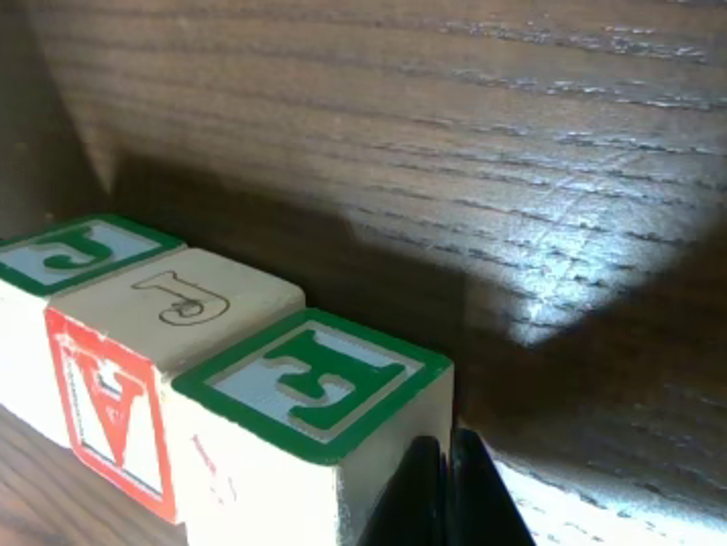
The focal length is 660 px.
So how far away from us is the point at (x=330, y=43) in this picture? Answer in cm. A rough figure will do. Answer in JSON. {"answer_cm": 10}
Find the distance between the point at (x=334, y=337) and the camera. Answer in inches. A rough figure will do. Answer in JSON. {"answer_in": 4}
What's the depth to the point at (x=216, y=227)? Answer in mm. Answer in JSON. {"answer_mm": 126}
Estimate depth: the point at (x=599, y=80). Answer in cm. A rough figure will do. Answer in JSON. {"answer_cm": 7}
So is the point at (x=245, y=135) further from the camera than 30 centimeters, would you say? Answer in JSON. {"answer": false}
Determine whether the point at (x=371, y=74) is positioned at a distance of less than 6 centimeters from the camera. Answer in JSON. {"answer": false}
